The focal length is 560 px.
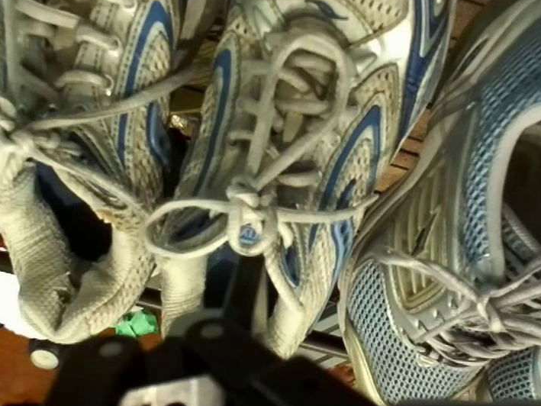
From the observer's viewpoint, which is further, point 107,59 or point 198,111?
point 198,111

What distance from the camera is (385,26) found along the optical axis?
0.229 metres

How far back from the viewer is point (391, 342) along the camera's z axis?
0.306 metres

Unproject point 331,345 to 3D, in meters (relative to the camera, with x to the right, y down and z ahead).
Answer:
(0.042, 0.099, 0.383)

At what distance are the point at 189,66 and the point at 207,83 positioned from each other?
13 mm

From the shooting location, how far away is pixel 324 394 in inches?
3.45

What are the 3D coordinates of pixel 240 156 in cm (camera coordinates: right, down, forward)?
(-1.2, -2.0, 23.6)

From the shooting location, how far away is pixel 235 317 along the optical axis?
0.124 meters

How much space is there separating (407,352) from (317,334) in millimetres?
94

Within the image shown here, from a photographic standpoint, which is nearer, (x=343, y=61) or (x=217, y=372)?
(x=217, y=372)

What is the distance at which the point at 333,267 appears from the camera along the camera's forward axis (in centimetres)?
26.9

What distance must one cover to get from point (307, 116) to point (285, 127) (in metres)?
0.011

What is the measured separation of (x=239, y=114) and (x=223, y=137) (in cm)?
1.2

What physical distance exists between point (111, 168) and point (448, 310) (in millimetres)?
163

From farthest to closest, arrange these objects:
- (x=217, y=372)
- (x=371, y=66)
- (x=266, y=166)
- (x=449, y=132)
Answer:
(x=449, y=132)
(x=371, y=66)
(x=266, y=166)
(x=217, y=372)

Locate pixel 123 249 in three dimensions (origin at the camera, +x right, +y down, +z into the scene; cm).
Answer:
(-6.9, 2.2, 27.2)

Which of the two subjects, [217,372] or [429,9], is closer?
[217,372]

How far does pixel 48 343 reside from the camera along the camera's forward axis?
84.1 centimetres

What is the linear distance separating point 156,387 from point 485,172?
0.533ft

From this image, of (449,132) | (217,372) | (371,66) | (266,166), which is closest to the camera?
(217,372)

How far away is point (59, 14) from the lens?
0.225 m

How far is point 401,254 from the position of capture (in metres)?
0.266

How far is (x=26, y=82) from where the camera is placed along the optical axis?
0.227 metres
